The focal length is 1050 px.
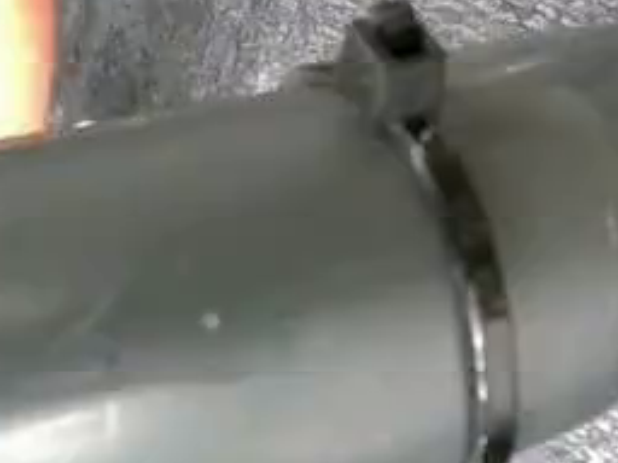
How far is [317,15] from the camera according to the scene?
61.8 centimetres

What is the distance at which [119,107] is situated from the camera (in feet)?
2.300

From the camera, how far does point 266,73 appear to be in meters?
0.643

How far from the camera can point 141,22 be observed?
67.7 centimetres
